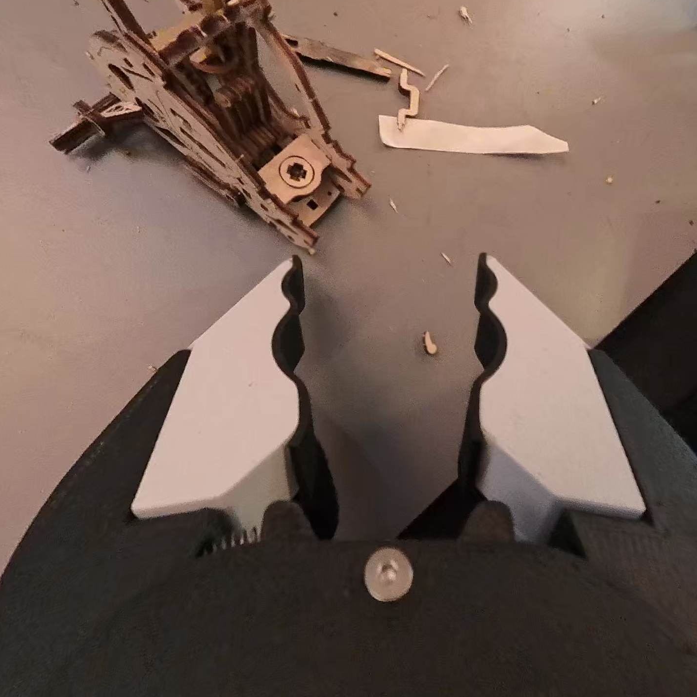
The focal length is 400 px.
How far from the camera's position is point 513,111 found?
0.18 metres

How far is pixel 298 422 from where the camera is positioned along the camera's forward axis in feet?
0.25

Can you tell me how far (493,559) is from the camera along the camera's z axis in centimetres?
5.2

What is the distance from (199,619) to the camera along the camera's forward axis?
52mm

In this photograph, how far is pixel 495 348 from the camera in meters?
0.09

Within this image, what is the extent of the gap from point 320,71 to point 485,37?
3.75 inches

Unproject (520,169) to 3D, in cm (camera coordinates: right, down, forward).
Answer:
(8.8, -9.0, 18.0)

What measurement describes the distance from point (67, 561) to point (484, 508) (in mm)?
59

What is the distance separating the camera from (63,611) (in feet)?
0.19

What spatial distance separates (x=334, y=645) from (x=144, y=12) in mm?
223

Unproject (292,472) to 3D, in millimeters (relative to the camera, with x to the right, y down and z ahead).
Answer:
(-9, 22, 76)

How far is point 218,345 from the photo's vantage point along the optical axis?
3.81 inches

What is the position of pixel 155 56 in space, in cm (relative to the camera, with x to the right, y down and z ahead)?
(-5.2, -8.1, 10.6)

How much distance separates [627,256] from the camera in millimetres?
183

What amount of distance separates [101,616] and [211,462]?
2.2 cm

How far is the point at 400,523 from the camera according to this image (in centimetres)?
15.8

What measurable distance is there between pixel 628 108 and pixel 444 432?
8.30 inches

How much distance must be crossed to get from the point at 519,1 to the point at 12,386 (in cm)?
29.3
